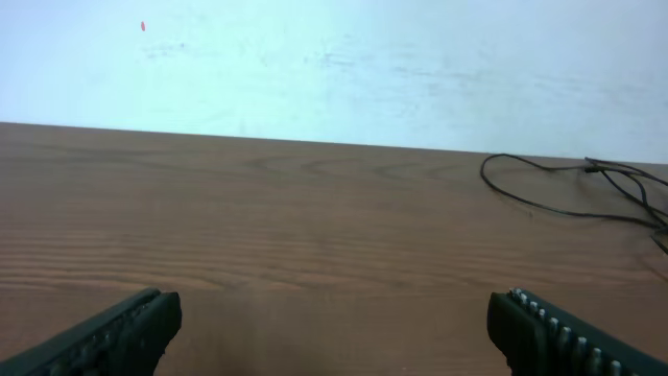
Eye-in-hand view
(1) Quick one: depth of the spot at [206, 291]?
Solution: about 0.303 m
(2) Please identify which of the spot at [40, 193] and the plain wall at [334, 63] is nearest the camera.
Solution: the spot at [40, 193]
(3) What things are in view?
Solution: A black cable, a brown wood-grain surface, a pale background with a small red mark, and two dark gripper jaws.
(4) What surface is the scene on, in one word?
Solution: Table
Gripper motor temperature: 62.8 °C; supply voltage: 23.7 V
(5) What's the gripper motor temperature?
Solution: The gripper motor temperature is 62.8 °C.
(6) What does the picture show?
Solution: A robot gripper's two dark jaws face a mostly bare brown wood-grain surface, with a thin black cable on the right and a pale wall-like surface behind.
(7) Please estimate how far the plain wall at [334, 63] lies from the spot at [590, 345].
Solution: about 0.548 m
(8) Depth reading at the spot at [590, 345]?
Solution: about 0.064 m
